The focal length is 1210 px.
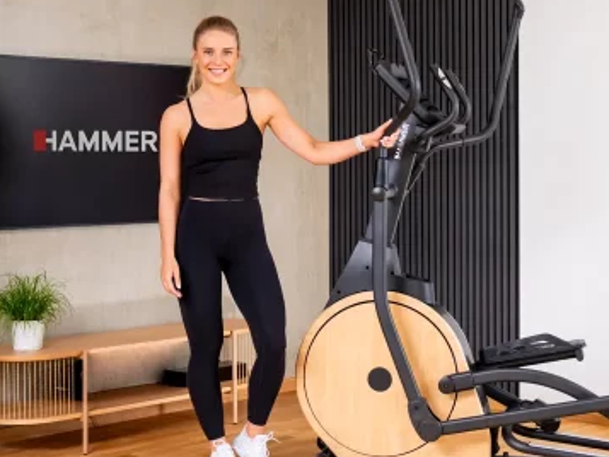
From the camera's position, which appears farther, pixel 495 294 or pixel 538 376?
pixel 495 294

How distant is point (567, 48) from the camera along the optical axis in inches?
202

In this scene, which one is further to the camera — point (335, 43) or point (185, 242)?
point (335, 43)

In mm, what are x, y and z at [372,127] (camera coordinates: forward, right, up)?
(5957, 335, 499)

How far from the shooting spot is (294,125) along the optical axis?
4.32 m

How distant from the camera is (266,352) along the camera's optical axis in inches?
167

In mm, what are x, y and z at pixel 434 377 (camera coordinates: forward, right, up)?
(4146, 444, -512)

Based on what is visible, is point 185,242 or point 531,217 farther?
point 531,217

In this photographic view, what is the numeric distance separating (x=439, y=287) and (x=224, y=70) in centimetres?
191

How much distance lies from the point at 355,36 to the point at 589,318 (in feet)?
6.19

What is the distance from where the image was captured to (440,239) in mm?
5650

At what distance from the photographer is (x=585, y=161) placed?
16.6 ft

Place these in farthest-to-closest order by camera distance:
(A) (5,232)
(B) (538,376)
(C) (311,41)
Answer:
(C) (311,41), (A) (5,232), (B) (538,376)

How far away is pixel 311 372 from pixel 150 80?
5.82 feet

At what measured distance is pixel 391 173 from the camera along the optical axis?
4.19m

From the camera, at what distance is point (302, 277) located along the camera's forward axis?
611 cm

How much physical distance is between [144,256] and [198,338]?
1.36m

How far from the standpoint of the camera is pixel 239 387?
5.56 m

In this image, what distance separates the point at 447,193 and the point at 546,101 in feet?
2.23

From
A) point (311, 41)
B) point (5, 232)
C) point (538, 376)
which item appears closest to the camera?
point (538, 376)

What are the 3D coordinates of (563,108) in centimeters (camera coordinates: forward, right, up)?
(514, 111, 52)

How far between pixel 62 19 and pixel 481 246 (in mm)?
2077

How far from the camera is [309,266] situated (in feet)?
20.2
